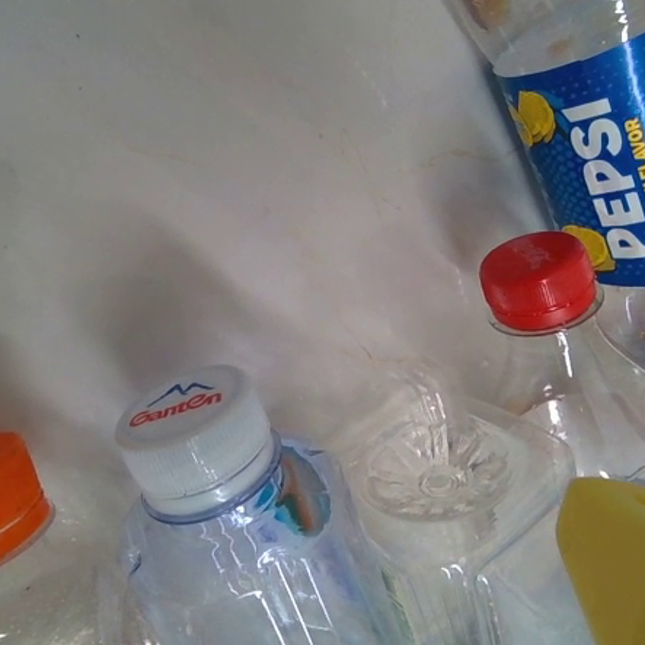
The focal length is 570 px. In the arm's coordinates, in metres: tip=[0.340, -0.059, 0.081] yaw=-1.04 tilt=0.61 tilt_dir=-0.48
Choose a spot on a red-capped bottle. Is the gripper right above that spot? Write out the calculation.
Red-capped bottle: at (571, 382)
Going straight down, the gripper lands at: (207, 453)
Offset right in the image ≈ 0.128 m
Offset up in the image ≈ -0.008 m (as if seen from straight overhead; perspective puts the point's pixel above the landing spot)
Image right, in the arm's axes = (cos(yaw), sin(yaw)) = (cos(-1.04), sin(-1.04)) = (0.506, -0.862)
Image up, in the arm's axes = (-sin(yaw), cos(yaw)) = (0.862, 0.506)
Move = offset right × image right + offset up × image up = 0.128 × (0.506, -0.862) + (-0.008) × (0.862, 0.506) = (0.058, -0.114) m
Goal = tip + move = (0.340, -0.059) + (0.058, -0.114) = (0.398, -0.173) m
Length of the move = √(0.058² + (-0.114)²) = 0.128 m
Lined up (within 0.02 m)? 0.128 ≥ 0.02, so no
